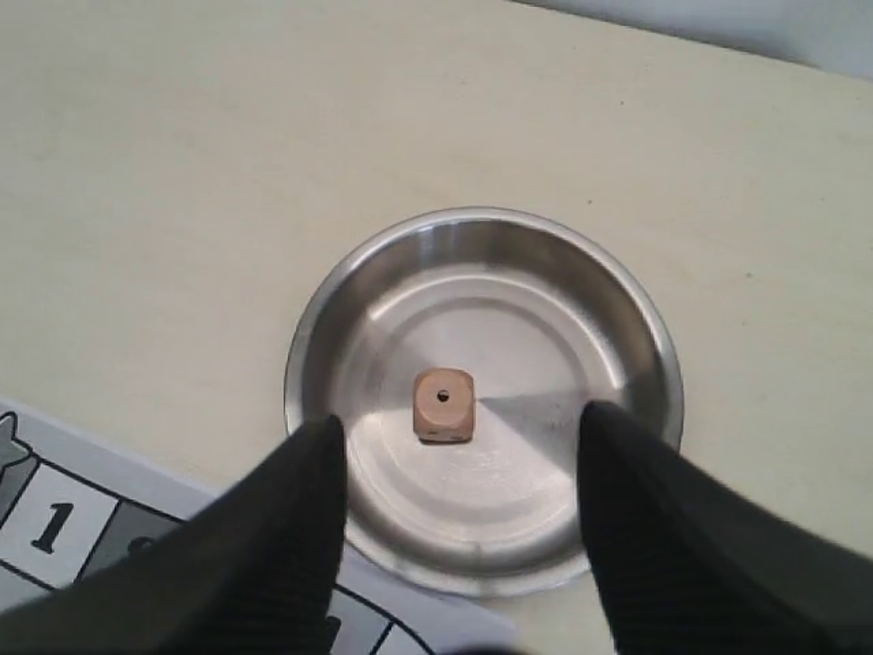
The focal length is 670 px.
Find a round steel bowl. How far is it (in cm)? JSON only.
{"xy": [546, 539], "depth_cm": 31.2}
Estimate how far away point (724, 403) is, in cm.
34.1
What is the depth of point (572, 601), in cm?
30.6
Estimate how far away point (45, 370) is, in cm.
35.1
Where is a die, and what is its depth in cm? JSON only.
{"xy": [442, 405], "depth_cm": 30.8}
